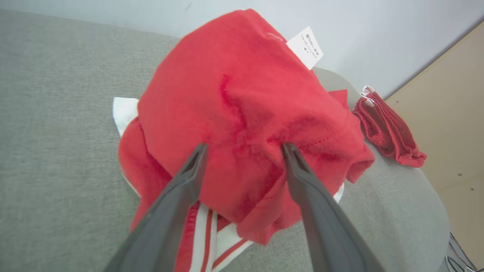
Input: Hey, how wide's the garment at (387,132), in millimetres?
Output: Looks like 67 millimetres.
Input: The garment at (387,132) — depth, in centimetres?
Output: I'd say 32.3 centimetres.
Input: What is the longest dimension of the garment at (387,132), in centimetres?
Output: Looks like 17.0 centimetres.
